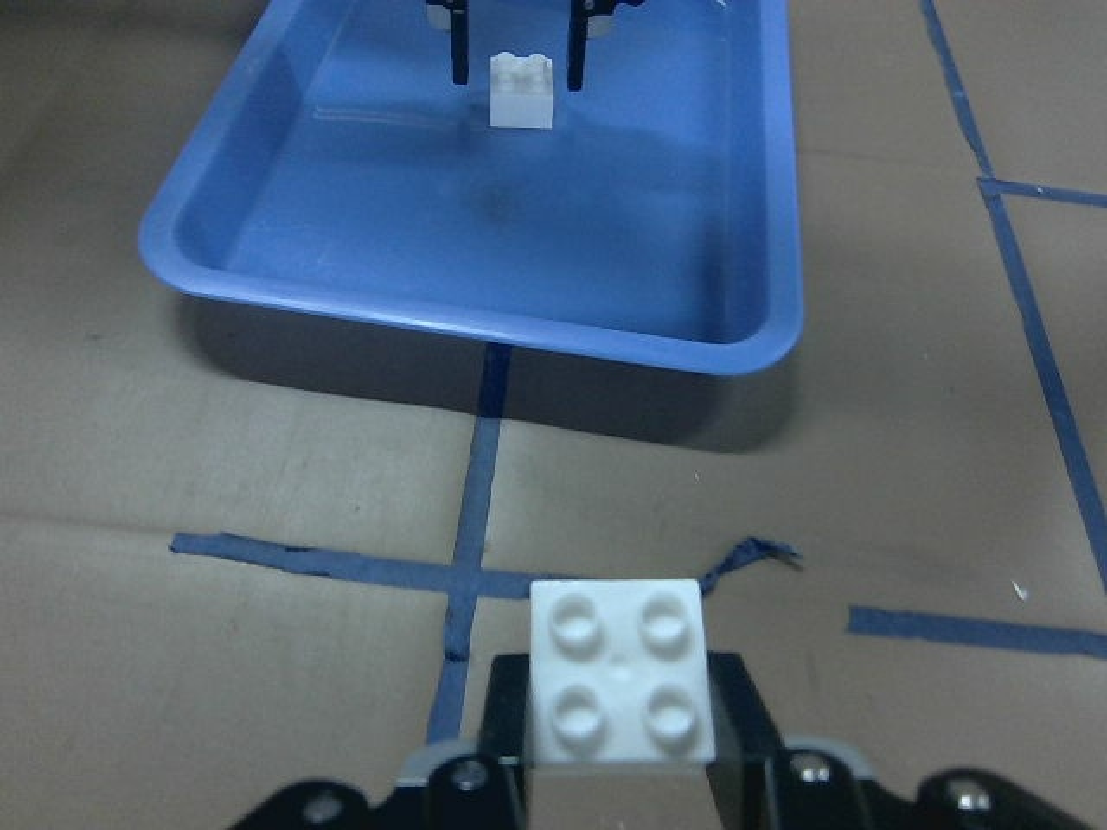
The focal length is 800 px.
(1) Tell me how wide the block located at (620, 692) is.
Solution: 3.1 centimetres
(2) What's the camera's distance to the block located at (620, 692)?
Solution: 14.4 centimetres
